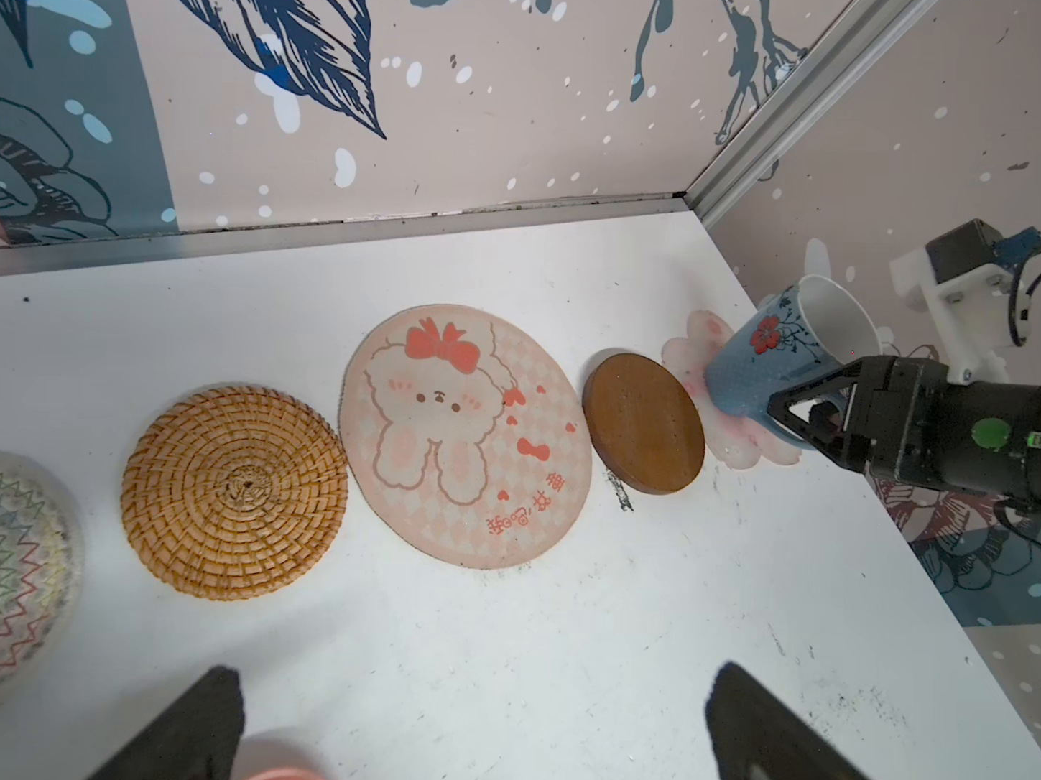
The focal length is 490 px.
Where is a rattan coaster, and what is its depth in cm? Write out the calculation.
Pixel: (233, 493)
Opposite edges: (225, 600), (243, 386)
Size in the image = √((243 − 225)² + (600 − 386)²) = 215 px
Real size ≈ 10.6 cm
Distance from the camera = focal length × real size ÷ size in the image = 490 × 10.6 ÷ 215 = 24.2 cm
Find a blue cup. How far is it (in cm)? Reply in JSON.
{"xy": [807, 335], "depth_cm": 34.0}
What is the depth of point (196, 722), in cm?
8.0
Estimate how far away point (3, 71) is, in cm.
22.6
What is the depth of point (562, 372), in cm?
37.7
